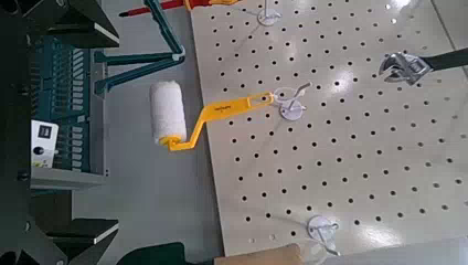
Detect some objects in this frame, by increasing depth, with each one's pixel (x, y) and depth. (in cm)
1. white control box: [43, 134]; 27.0 cm
2. yellow paint roller: [169, 128]; 28.7 cm
3. teal plastic crate: [60, 72]; 32.3 cm
4. white pegboard: [386, 162]; 33.5 cm
5. white hook: [290, 109]; 36.5 cm

